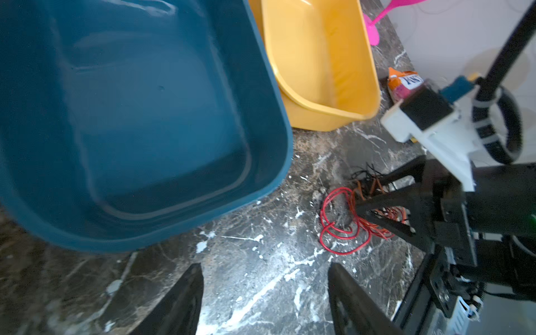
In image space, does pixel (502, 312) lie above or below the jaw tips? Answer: In the image, pixel (502, 312) is below the jaw tips.
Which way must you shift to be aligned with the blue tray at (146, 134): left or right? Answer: It's left for the blue tray at (146, 134).
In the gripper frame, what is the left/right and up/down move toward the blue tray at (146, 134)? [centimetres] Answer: Aligning the claw with the blue tray at (146, 134) in the gripper's own frame takes 10.2 cm to the left and 3.8 cm up.
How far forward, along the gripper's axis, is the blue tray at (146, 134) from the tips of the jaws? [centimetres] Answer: 9.8 cm forward.
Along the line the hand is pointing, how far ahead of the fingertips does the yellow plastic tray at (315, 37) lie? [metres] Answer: About 0.295 m along the axis.
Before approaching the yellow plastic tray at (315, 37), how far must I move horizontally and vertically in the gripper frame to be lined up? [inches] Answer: Shift 3.3 in to the right and 5.0 in up.
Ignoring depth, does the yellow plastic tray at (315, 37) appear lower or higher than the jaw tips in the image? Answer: In the image, the yellow plastic tray at (315, 37) appears higher than the jaw tips.
